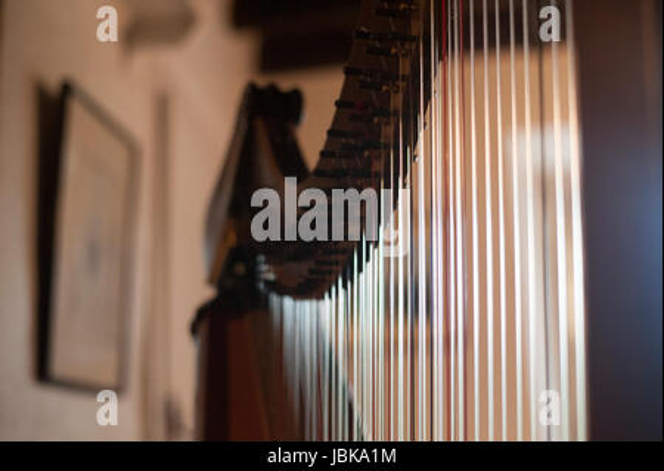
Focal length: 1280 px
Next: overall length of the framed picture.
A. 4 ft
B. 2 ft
B
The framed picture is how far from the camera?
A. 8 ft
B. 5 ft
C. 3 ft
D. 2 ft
A
